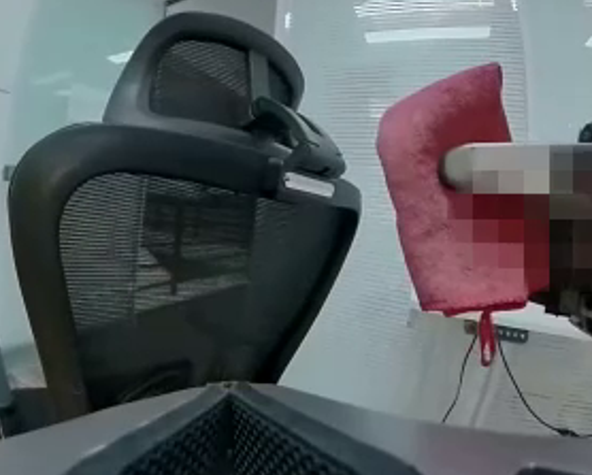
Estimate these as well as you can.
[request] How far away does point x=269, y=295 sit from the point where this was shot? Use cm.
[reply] About 48.2cm.
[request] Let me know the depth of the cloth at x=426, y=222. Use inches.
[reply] Maybe 7.2in.
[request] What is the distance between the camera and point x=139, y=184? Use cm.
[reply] It's about 23.4cm away.
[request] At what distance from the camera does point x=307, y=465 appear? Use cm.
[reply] Maybe 7.4cm.
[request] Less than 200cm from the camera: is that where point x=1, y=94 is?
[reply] Yes.
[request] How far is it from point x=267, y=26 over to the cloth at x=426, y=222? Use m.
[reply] Looks like 1.834m.
